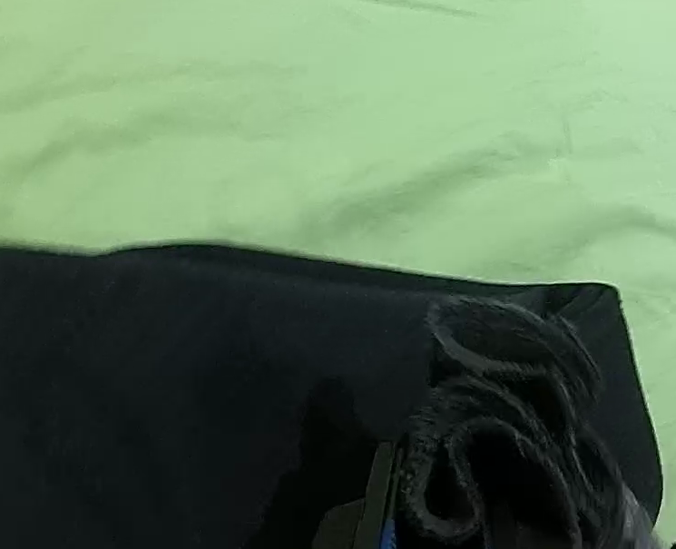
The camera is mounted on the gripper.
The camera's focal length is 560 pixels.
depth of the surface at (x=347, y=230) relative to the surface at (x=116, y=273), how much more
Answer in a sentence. The extra depth of the surface at (x=347, y=230) over the surface at (x=116, y=273) is 4.0 cm.
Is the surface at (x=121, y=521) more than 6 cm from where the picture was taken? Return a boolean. true
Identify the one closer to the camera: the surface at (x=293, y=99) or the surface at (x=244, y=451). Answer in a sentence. In the comparison between the surface at (x=293, y=99) and the surface at (x=244, y=451), the closer to the camera is the surface at (x=244, y=451).
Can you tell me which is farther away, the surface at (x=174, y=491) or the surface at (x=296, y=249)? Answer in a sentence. In this photo, of the surface at (x=174, y=491) and the surface at (x=296, y=249), the more distant one is the surface at (x=296, y=249).
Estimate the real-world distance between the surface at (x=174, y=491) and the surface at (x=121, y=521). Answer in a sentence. Going straight from the surface at (x=174, y=491) to the surface at (x=121, y=521) covers 1.6 cm.
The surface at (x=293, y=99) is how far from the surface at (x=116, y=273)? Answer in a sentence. The surface at (x=293, y=99) lies at a distance from the surface at (x=116, y=273) of about 7.6 cm.
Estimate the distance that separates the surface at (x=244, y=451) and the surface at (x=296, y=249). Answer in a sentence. The Euclidean distance from the surface at (x=244, y=451) to the surface at (x=296, y=249) measures 5.8 cm.
